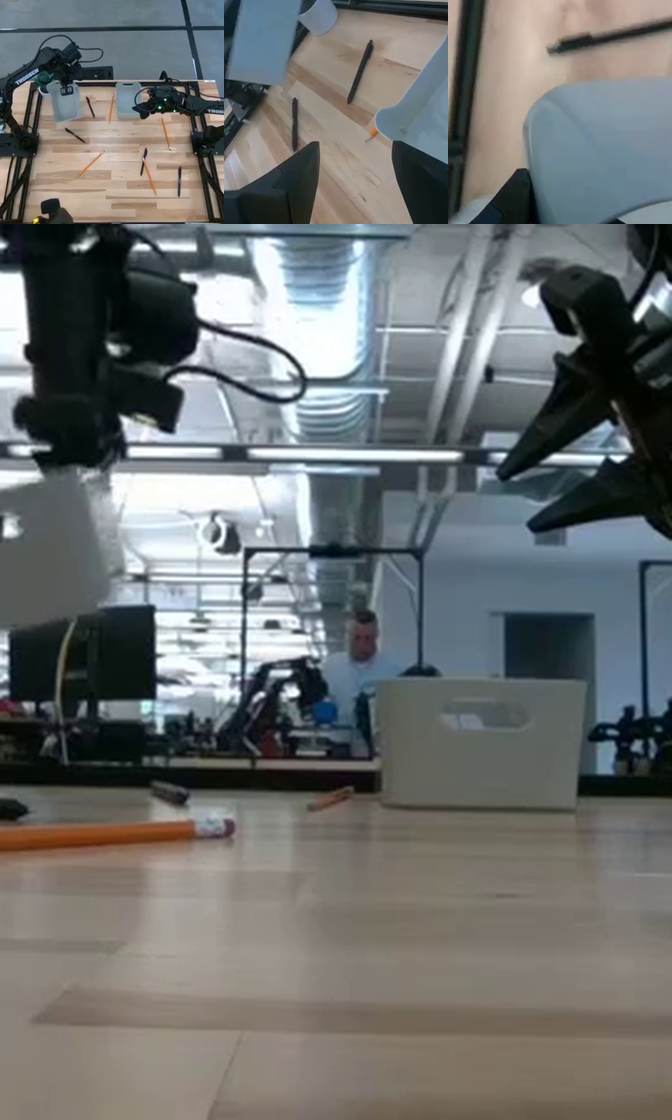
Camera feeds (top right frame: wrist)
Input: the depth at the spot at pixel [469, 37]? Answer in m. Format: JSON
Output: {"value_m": 0.280}
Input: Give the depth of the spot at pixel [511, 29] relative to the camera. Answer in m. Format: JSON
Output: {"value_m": 0.290}
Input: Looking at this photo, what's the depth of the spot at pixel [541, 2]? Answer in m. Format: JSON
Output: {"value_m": 0.285}
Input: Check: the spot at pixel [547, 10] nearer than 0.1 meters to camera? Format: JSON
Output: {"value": false}
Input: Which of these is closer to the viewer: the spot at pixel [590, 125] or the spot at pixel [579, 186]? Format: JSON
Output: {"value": "spot at pixel [579, 186]"}
